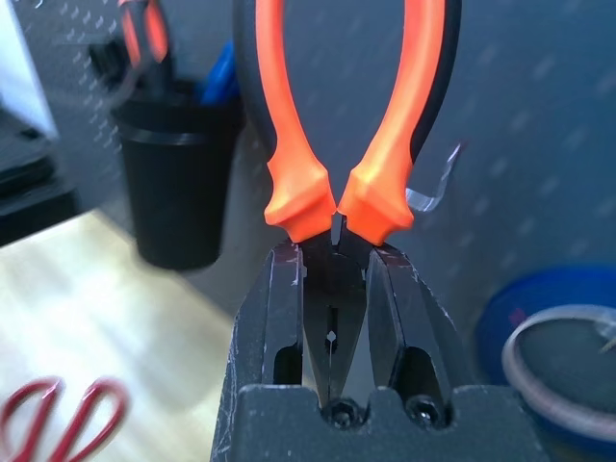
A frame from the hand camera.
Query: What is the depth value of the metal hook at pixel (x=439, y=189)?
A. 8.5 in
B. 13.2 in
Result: A. 8.5 in
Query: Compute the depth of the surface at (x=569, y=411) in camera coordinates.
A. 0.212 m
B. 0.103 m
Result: A. 0.212 m
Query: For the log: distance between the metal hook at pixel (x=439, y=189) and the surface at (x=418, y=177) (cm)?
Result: 1.4 cm.
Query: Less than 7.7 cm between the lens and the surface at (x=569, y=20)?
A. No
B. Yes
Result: A. No
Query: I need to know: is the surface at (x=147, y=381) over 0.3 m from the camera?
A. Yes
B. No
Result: A. Yes
